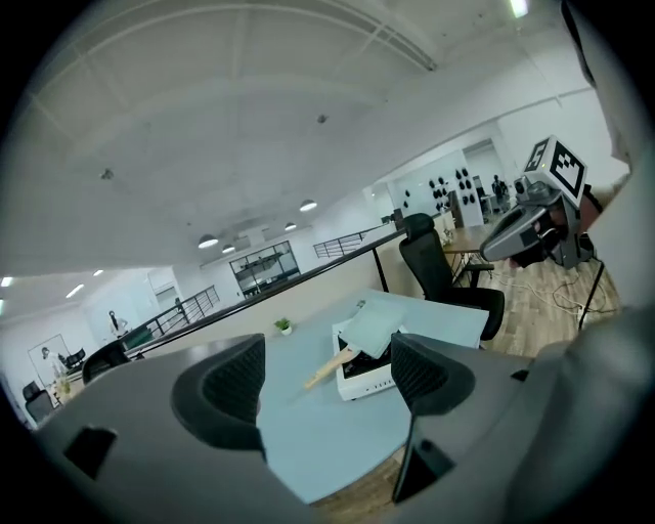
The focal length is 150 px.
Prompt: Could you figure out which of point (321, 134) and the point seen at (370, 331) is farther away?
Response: Point (321, 134)

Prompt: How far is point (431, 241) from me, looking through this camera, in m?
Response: Roughly 1.09 metres

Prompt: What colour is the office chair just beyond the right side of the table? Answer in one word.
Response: Black

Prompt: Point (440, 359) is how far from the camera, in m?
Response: Roughly 0.04 metres

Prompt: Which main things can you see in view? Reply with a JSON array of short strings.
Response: ["table", "small potted plant", "flat square item with a wooden-looking handle", "white device with a dark top", "office chairs", "railing", "ceiling lights", "cube with black-and-white markers", "gripper fingers"]

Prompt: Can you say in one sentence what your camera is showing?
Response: My gripper's fingers are over a table holding a small plant and a flat square item with a wooden-looking handle on a white device, in a bright, open office with chairs and railings.

